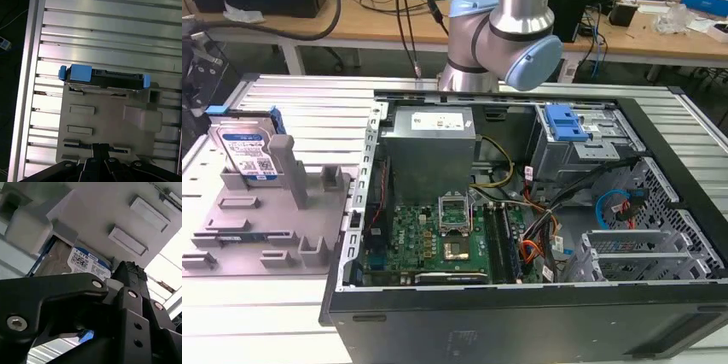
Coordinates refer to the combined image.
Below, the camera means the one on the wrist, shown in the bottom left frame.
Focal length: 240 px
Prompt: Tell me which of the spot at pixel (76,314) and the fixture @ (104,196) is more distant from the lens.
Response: The fixture @ (104,196), I'd say.

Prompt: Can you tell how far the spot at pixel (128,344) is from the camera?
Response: It's about 0.077 meters away.

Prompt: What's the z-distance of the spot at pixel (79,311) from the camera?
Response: Estimated at 0.106 meters.

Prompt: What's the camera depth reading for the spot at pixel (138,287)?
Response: Estimated at 0.137 meters.

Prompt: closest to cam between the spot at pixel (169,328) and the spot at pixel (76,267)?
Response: The spot at pixel (169,328) is nearer.

